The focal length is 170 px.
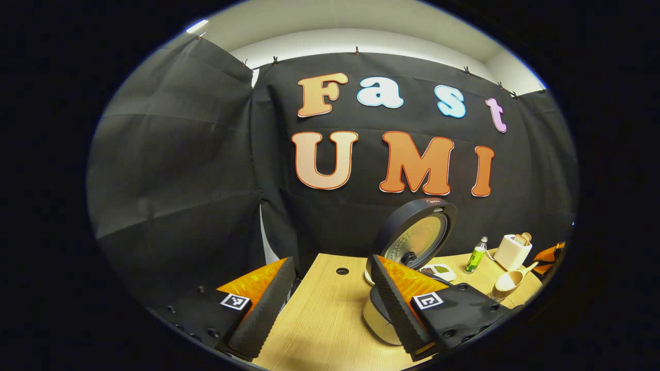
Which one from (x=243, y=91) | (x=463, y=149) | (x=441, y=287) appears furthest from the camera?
(x=243, y=91)

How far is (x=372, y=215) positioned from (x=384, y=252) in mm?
491

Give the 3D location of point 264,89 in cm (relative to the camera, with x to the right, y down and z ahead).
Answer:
(-42.1, -70.3, 80.2)

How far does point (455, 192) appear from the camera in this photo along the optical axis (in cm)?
65.2

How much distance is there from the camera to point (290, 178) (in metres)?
0.893

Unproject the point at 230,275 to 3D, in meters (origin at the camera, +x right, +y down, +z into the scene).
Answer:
(-0.515, 0.510, 0.610)

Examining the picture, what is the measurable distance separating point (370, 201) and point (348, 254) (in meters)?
0.380

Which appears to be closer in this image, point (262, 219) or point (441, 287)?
point (441, 287)

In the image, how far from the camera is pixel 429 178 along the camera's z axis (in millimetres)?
668

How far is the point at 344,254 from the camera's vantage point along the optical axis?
87.1 centimetres

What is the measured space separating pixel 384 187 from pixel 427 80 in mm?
740

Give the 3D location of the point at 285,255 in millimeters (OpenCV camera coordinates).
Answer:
(-314, 536, 1028)

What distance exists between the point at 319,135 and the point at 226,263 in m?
0.855

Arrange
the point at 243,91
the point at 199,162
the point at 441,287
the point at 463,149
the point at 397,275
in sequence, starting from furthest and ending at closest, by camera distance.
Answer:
the point at 243,91 > the point at 463,149 > the point at 199,162 > the point at 397,275 > the point at 441,287

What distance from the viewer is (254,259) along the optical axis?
849 mm

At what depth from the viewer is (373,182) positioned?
0.736 metres

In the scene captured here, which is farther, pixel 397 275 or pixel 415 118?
pixel 415 118

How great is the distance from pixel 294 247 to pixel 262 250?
0.224 m

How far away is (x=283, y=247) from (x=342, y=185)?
643 millimetres

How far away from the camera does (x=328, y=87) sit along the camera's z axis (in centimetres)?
72.3

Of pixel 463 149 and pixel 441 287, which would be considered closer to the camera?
pixel 441 287

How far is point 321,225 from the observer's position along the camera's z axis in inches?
34.46

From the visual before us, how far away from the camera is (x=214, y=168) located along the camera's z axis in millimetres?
590
